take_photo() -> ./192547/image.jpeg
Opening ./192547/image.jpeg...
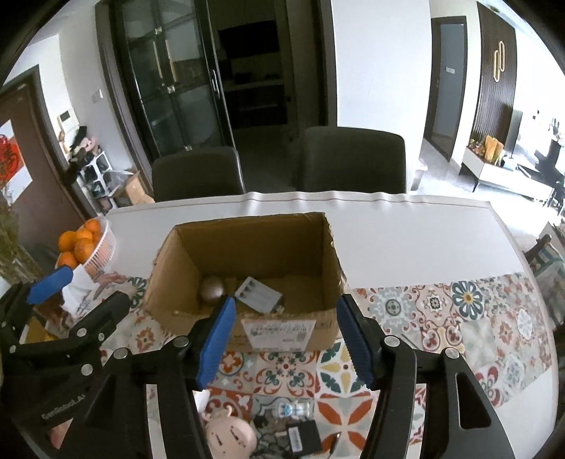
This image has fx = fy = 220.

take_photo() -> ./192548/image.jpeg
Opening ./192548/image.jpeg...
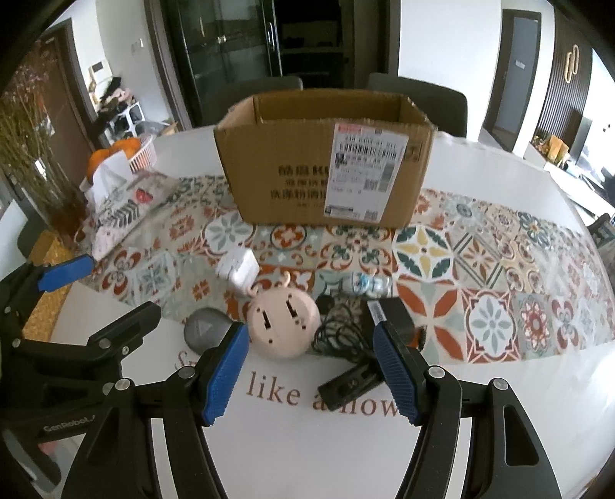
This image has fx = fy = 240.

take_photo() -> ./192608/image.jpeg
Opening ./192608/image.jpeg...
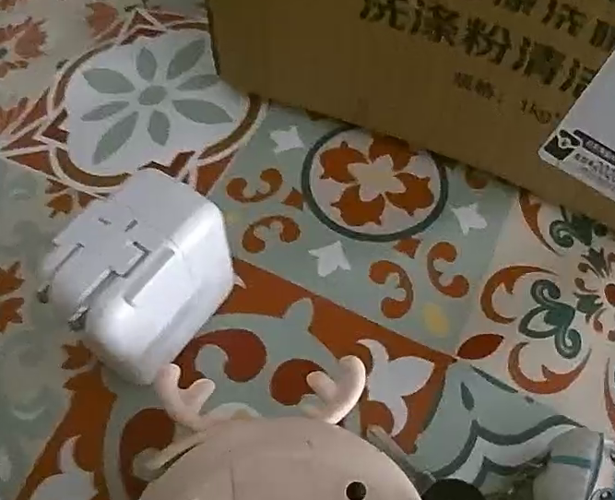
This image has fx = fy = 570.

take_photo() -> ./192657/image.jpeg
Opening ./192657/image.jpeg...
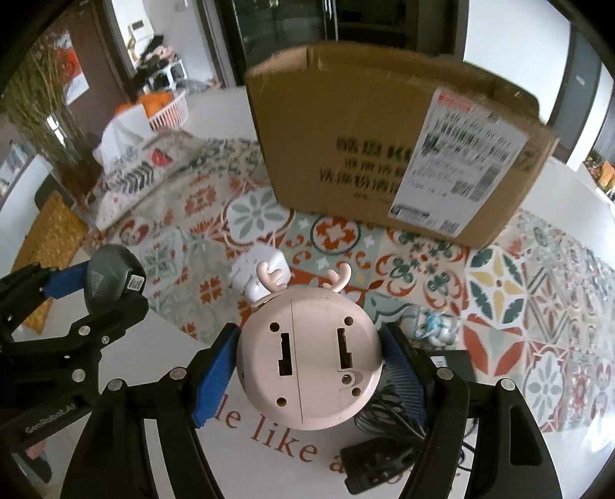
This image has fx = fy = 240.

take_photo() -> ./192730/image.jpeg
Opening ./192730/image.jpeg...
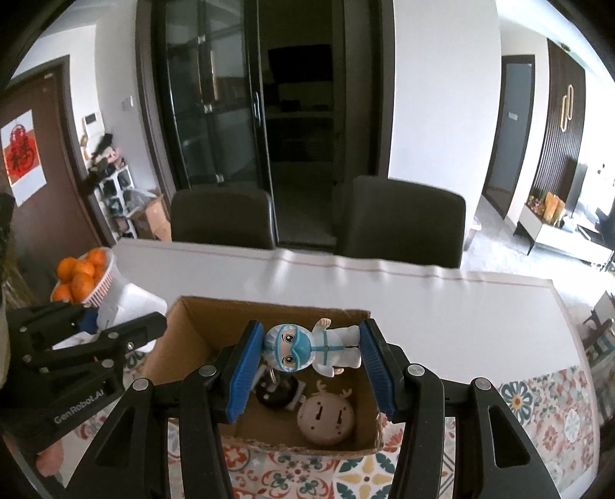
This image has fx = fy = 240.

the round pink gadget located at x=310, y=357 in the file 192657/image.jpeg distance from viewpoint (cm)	9.7
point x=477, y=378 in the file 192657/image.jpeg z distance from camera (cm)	15.1
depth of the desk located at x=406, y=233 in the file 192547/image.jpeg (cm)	45.3
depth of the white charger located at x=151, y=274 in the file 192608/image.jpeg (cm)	12.4
